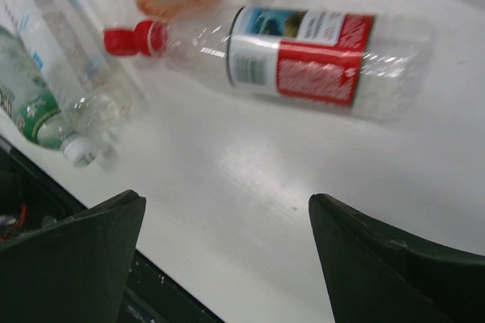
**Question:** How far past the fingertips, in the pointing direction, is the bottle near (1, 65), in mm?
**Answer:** 195 mm.

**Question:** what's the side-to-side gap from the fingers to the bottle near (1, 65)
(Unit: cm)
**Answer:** 25 cm left.

